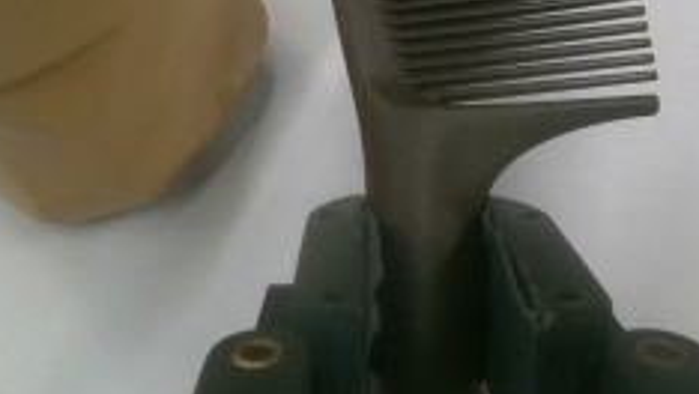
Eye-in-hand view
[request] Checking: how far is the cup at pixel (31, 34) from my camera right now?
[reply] The cup at pixel (31, 34) sits about 9.7 cm away.
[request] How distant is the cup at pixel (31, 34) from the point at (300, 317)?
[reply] About 6.2 cm apart.
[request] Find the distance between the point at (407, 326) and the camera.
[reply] The point at (407, 326) sits about 8.4 cm away.
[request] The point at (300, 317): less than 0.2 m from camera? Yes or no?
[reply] Yes
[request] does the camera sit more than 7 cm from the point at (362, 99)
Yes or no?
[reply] Yes
